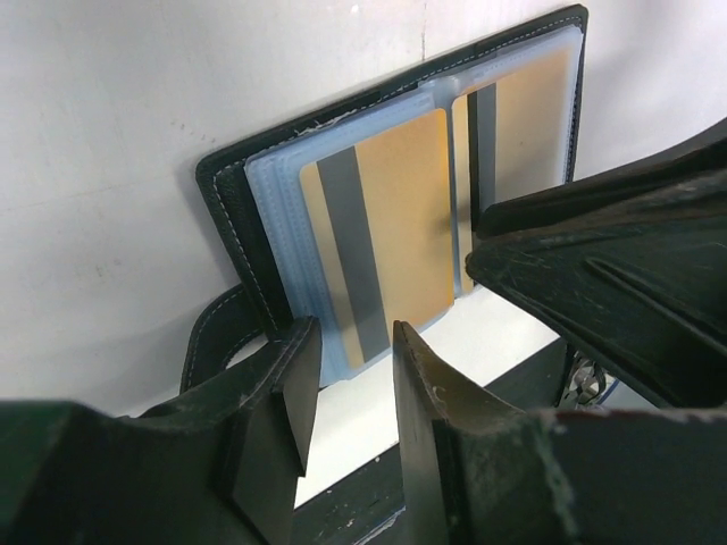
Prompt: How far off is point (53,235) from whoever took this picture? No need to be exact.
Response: Roughly 99 mm from the viewpoint.

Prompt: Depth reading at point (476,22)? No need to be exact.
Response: 141 mm.

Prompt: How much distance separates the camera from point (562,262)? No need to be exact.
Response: I'd estimate 129 mm.

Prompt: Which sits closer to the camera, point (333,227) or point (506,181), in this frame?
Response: That would be point (333,227).

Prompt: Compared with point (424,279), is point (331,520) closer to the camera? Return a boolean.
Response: false

